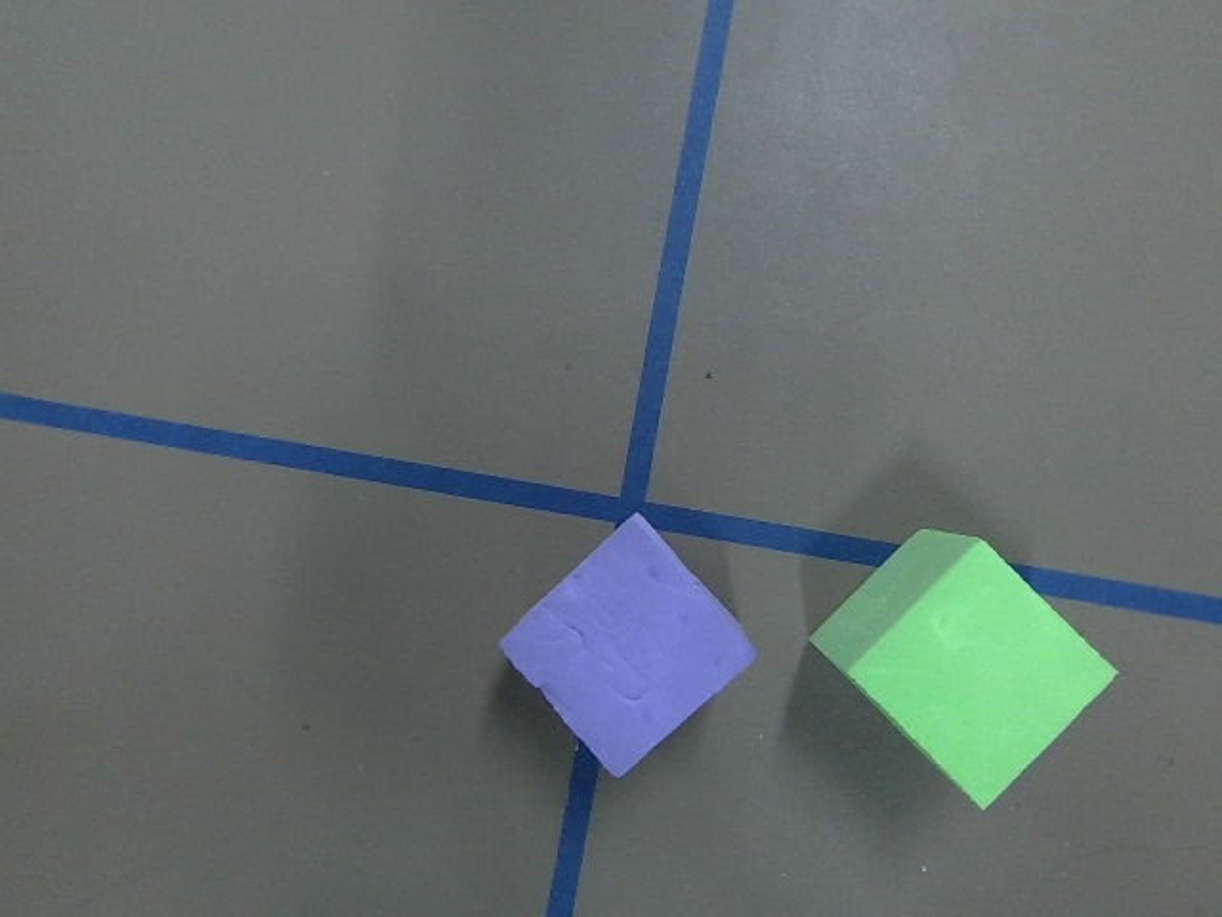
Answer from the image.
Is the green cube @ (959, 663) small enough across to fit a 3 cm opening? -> No
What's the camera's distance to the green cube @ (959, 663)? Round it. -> 27 cm
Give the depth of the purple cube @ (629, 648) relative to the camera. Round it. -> 28 cm
